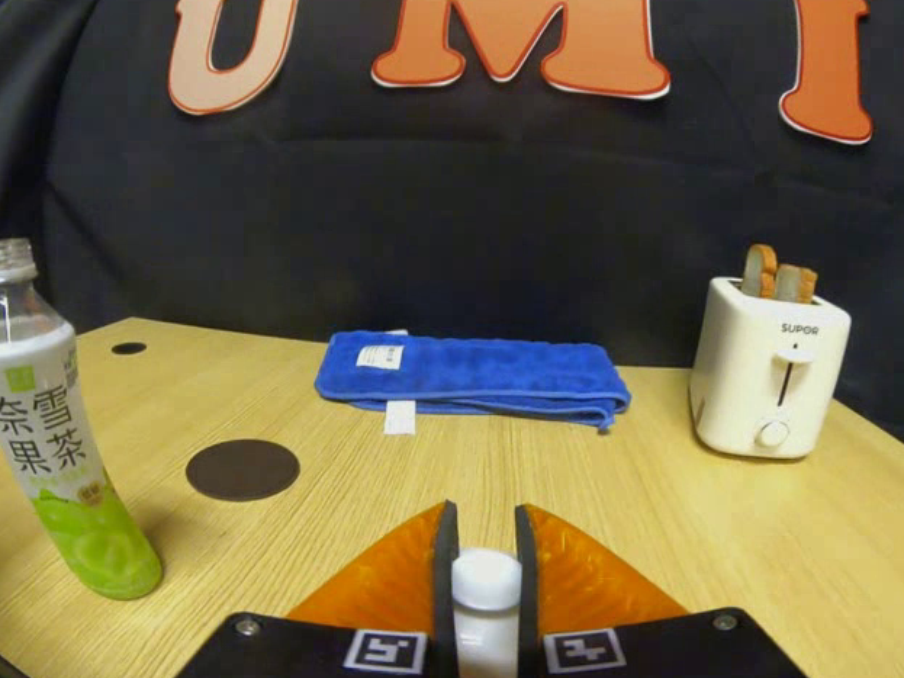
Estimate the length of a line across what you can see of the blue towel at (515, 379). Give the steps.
True size ≈ 38.2 cm
Edges: (323, 362), (628, 390)
Apparent size = sqrt((628 - 323)^2 + (390 - 362)^2) = 306 px
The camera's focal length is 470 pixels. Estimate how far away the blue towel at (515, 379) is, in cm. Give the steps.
Depth = focal length * true size / apparent size = 470 * 38.2 / 306 = 58.7 cm
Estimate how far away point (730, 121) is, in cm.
52.4
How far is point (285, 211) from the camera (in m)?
0.63
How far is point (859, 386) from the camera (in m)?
0.59
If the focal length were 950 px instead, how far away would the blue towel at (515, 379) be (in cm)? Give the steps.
Depth = focal length * true size / apparent size = 950 * 38.2 / 306 = 118.6 cm
